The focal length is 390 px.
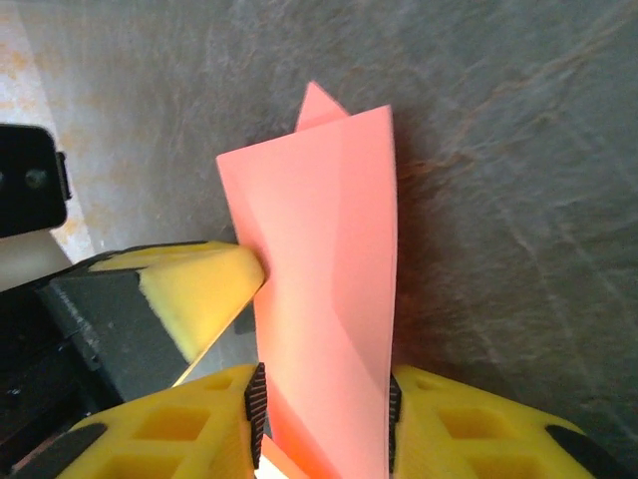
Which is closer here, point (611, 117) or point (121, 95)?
point (611, 117)

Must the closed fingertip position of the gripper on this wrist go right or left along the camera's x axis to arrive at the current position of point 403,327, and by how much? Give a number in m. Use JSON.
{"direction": "right", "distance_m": 0.020}

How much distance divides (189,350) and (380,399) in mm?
63

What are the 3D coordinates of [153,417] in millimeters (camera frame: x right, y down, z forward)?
(-30, 32, 68)

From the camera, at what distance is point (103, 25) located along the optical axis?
0.247 meters

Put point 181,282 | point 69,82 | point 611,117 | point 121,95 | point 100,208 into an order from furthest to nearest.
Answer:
point 100,208, point 69,82, point 121,95, point 181,282, point 611,117

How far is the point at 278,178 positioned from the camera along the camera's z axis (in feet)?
0.405

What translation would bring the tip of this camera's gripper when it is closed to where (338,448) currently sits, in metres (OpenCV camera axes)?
(0.005, 0.036, 0.037)

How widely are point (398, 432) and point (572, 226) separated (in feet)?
0.161

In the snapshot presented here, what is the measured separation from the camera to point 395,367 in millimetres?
86

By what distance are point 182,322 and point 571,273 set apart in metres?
0.109

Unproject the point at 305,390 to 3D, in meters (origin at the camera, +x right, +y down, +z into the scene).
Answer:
(-0.006, 0.055, 0.139)

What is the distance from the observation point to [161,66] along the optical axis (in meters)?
0.185

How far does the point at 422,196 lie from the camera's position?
84 millimetres

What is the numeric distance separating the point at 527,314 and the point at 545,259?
1.2 centimetres

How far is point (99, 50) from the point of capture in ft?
0.891

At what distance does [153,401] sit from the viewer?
7.2 centimetres

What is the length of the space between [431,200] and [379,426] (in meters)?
0.068

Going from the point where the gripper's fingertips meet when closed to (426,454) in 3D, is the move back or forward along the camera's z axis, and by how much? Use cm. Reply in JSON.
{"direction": "back", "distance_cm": 3.5}

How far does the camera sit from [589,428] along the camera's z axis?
0.068 metres

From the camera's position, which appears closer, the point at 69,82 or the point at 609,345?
the point at 609,345

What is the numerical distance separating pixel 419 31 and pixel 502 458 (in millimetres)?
75

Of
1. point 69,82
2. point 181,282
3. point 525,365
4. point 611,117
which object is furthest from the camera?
point 69,82

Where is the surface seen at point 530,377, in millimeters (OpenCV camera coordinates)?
(40, 27, 75)

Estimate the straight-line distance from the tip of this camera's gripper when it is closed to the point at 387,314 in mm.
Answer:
23

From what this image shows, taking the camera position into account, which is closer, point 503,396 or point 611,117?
point 611,117

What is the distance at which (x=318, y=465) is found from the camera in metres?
0.143
